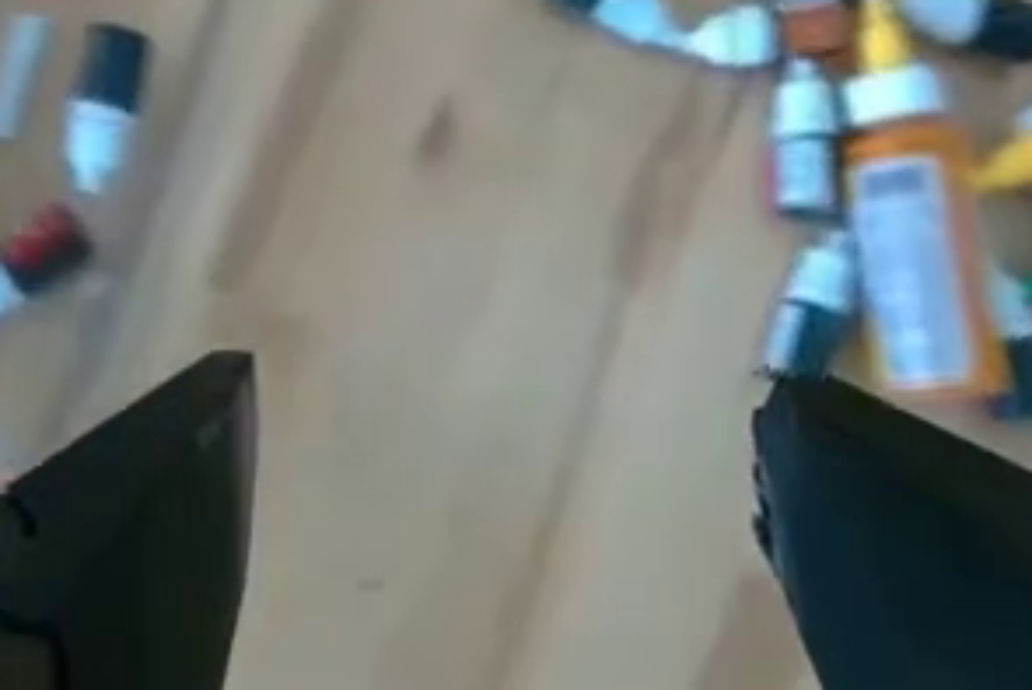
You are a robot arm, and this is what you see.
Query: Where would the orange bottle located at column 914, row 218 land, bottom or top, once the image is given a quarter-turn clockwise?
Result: Bottom.
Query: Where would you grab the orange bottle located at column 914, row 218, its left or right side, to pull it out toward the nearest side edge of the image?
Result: Right.
